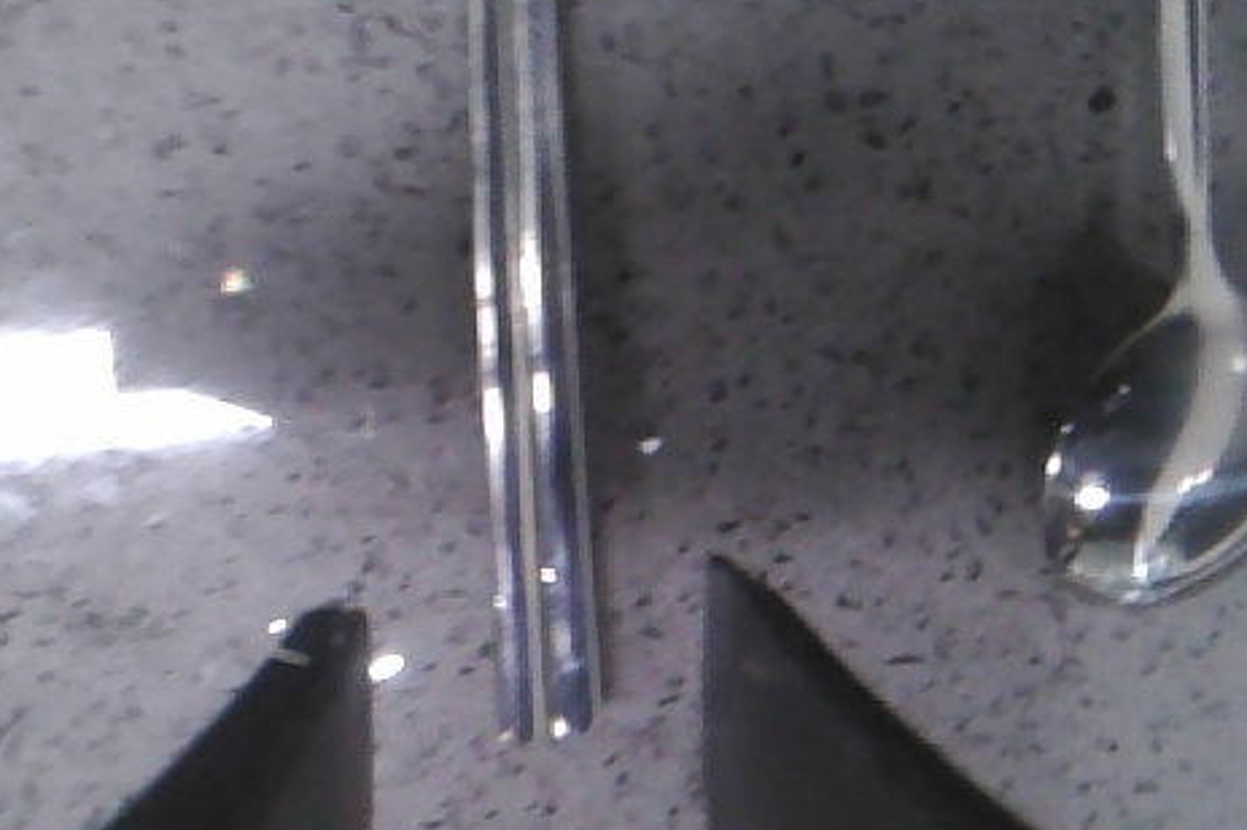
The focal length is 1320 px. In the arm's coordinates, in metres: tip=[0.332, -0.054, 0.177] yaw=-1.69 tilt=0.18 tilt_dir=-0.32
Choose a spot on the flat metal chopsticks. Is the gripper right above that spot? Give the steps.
Flat metal chopsticks: at (534, 289)
Going straight down, the gripper lands at: (531, 496)
Offset right in the picture ~ 0.001 m
Offset up in the picture ~ 0.028 m
Picture right, in the arm's axes = (cos(yaw), sin(yaw)) = (cos(-1.69), sin(-1.69)) = (-0.119, -0.993)
Picture up, in the arm's axes = (-sin(yaw), cos(yaw)) = (0.993, -0.119)
Move = offset right * picture right + offset up * picture up = 0.001 * (-0.119, -0.993) + 0.028 * (0.993, -0.119) = (0.028, -0.004) m
Goal = tip + move = (0.332, -0.054) + (0.028, -0.004) = (0.360, -0.058) m
Distance to move = sqrt(0.028**2 + (-0.004)**2) = 0.028 m
Lined up (within 0.02 m)? 0.028 >= 0.02, so no
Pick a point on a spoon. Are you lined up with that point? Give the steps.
Spoon: at (1181, 429)
Going straight down, the gripper lands at: (531, 496)
Offset right in the picture ~ 0.084 m
Offset up in the picture ~ 0.008 m
Picture right, in the arm's axes = (cos(yaw), sin(yaw)) = (cos(-1.69), sin(-1.69)) = (-0.119, -0.993)
Picture up, in the arm's axes = (-sin(yaw), cos(yaw)) = (0.993, -0.119)
Move = offset right * picture right + offset up * picture up = 0.084 * (-0.119, -0.993) + 0.008 * (0.993, -0.119) = (-0.002, -0.084) m
Goal = tip + move = (0.332, -0.054) + (-0.002, -0.084) = (0.330, -0.138) m
Distance to move = sqrt((-0.002)**2 + (-0.084)**2) = 0.084 m
Lined up (within 0.02 m)? 0.084 >= 0.02, so no
